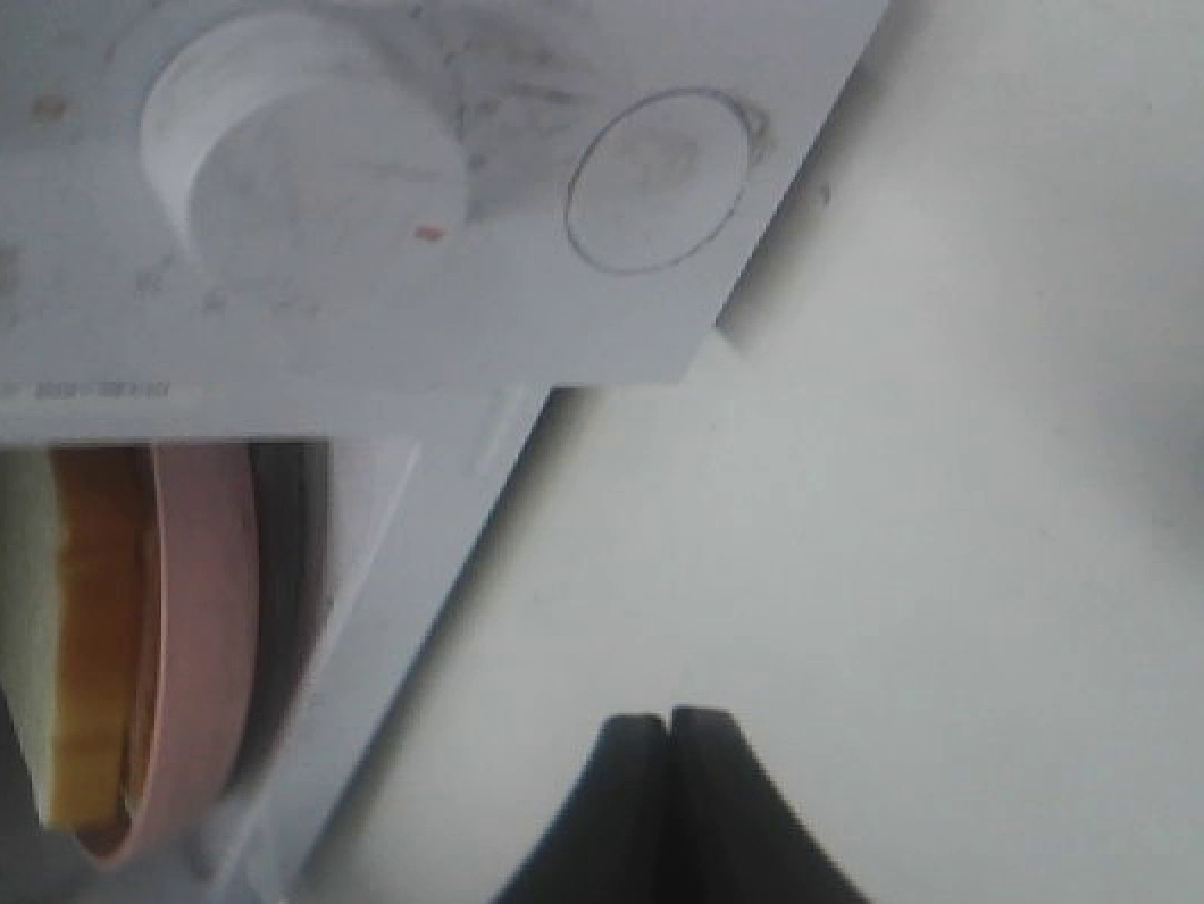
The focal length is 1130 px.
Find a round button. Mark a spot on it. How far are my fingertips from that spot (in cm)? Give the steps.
Where the fingertips would meet: pixel (663, 795), depth ≈ 12.0 cm
Round button: pixel (655, 176), depth ≈ 18.8 cm
Forward = object depth - fingertip depth = 18.8 - 12.0 = 6.8 cm
Right of the fingertips ≈ -0.1 cm
Down from the fingertips ≈ -8.5 cm
Distance = √(forward² + right² + down²) = √(6.8² + (-0.1)² + (-8.5)²) = 10.9 cm
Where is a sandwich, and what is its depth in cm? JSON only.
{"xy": [48, 637], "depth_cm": 32.0}
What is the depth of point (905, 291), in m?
0.212
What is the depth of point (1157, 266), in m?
0.175
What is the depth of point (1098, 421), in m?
0.184
